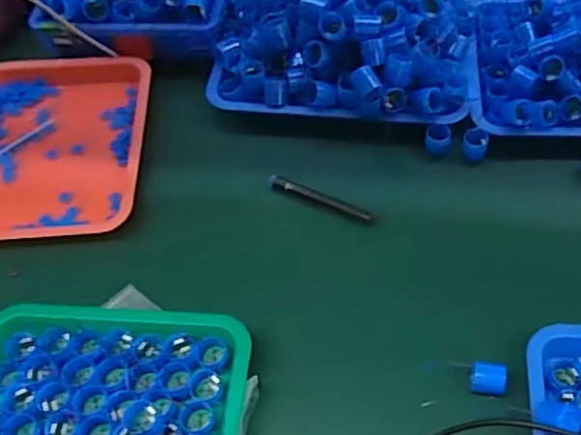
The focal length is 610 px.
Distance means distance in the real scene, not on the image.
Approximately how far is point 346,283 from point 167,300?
0.696 ft

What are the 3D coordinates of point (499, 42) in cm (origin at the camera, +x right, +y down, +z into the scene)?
(26.4, -21.9, 77.6)

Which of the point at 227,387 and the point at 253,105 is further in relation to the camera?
the point at 253,105

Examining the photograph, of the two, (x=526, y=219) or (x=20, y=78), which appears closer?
(x=526, y=219)

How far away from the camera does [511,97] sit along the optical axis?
0.745 meters

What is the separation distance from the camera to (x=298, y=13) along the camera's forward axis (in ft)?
2.508

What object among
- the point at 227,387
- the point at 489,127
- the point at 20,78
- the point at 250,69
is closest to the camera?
the point at 227,387

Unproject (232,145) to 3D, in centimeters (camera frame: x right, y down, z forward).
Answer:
(-6.7, -8.4, 76.6)

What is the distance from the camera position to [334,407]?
739mm

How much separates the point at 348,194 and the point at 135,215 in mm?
246

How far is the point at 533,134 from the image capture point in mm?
697

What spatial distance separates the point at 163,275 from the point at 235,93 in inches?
9.64

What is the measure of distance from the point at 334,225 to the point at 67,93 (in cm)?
39.4

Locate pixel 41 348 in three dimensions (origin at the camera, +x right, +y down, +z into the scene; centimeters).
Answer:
(-23.5, 12.7, 61.2)

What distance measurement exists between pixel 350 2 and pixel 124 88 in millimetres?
312

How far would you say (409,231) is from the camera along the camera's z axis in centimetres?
74.7

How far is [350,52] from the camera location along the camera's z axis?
0.738m

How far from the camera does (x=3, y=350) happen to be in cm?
61.3

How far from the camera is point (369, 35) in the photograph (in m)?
0.735

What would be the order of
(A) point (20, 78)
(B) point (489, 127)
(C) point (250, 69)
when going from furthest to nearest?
1. (A) point (20, 78)
2. (C) point (250, 69)
3. (B) point (489, 127)

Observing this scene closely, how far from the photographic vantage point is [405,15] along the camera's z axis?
2.494 ft

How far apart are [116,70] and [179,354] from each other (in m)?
0.426

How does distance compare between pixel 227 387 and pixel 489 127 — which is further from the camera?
pixel 489 127
